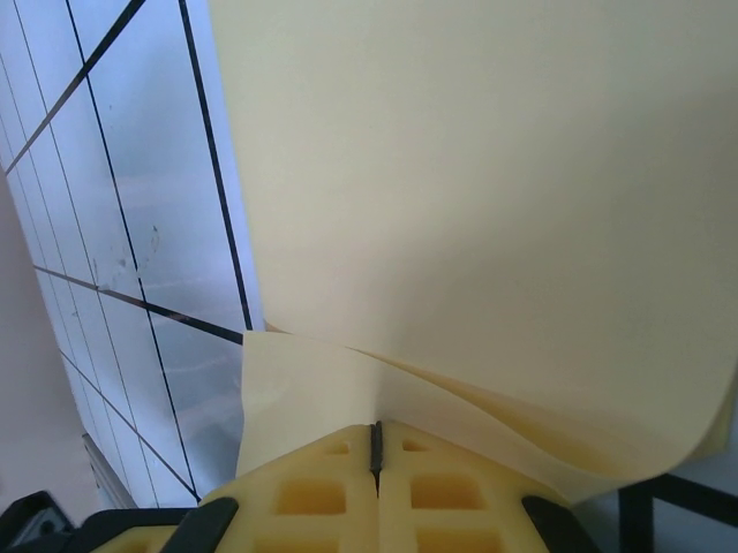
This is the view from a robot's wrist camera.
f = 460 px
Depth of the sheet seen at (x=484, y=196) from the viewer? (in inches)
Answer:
Approx. 2.5 inches.
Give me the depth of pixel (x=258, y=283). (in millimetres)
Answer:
Approx. 118 millimetres.
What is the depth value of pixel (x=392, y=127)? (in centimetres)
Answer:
Approx. 7.2 centimetres.
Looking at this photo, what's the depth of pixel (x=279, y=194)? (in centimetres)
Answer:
Approx. 10.0 centimetres.
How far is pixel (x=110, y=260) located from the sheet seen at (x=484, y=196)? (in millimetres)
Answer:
Approx. 226 millimetres.
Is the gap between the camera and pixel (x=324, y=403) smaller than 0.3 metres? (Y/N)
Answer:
Y.
